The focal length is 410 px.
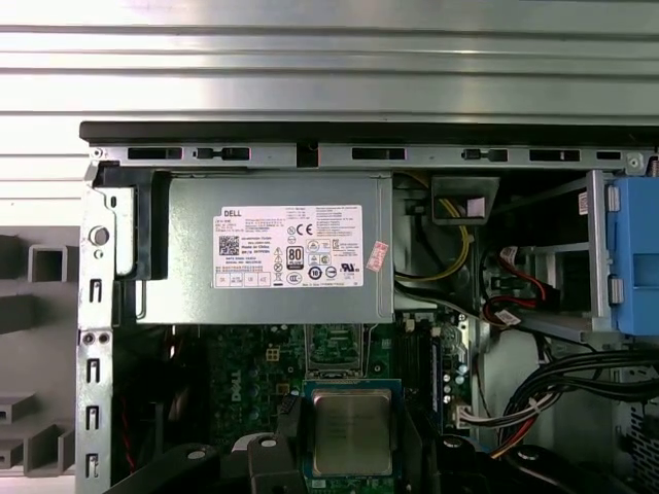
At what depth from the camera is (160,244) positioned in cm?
20.8

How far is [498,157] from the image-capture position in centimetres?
20.8

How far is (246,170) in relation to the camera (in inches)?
8.24

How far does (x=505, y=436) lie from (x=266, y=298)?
0.227 meters

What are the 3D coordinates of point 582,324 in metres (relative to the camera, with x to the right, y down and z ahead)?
(0.144, 0.041, 0.230)

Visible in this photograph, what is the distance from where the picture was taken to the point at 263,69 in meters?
0.378

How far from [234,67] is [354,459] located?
351 millimetres

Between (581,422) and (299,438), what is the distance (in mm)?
361

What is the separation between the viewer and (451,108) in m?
0.383

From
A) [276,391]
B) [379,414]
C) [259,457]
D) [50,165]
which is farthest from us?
[50,165]

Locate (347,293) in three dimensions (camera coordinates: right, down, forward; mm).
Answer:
(9, 22, 213)

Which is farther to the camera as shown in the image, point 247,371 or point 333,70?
point 333,70

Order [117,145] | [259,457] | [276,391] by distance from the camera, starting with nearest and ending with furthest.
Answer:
[259,457] < [117,145] < [276,391]

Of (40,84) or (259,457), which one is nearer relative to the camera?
(259,457)

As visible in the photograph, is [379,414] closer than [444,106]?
Yes

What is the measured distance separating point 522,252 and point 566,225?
57 millimetres

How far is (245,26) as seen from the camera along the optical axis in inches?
14.91

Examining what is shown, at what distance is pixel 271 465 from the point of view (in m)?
0.094

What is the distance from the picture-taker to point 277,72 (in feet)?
1.241

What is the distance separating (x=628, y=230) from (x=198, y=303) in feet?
0.738

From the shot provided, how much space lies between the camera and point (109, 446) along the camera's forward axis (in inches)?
7.52

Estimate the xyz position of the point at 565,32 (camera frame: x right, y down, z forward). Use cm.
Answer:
(22.8, -21.2, 38.9)

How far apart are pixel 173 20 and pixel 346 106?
0.181 metres
